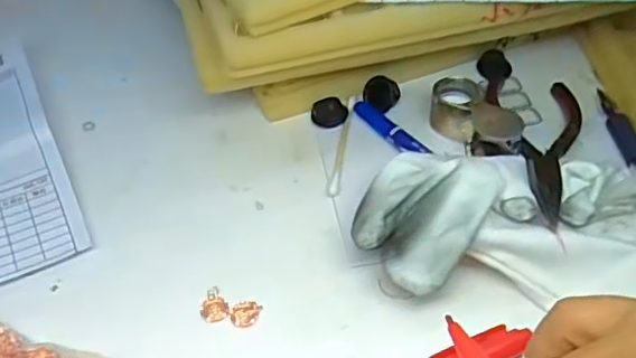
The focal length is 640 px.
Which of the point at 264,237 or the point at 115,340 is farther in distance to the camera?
the point at 264,237

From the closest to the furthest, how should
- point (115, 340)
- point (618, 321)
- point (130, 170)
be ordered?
point (618, 321) < point (115, 340) < point (130, 170)

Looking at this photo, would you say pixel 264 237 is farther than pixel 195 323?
Yes

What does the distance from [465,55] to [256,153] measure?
13.2cm

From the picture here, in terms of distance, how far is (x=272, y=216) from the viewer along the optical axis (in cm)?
29.9

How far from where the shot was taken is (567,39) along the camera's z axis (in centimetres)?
37.4

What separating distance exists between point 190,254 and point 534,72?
0.710 feet

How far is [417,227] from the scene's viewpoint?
0.855 ft

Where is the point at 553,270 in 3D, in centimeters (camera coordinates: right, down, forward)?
(9.6, 3.7, 26.1)

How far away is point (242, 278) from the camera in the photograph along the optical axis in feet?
0.91

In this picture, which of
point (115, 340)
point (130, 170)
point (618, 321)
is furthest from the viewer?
point (130, 170)

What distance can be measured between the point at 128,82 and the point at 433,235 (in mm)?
205

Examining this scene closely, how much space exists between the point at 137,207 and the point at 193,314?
0.214 ft

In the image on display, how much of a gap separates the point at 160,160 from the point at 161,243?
0.05 m

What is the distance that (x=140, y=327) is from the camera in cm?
25.9

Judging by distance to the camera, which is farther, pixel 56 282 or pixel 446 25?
pixel 446 25

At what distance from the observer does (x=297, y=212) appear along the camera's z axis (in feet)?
0.98

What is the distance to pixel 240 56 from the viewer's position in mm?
281

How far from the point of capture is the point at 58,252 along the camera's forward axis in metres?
0.28

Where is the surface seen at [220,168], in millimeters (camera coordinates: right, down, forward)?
(-49, -5, 320)

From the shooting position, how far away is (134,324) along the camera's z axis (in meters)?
0.26

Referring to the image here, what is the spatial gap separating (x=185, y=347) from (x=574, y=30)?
283 mm

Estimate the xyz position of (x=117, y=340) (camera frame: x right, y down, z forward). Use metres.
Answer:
(-0.080, 0.064, 0.253)
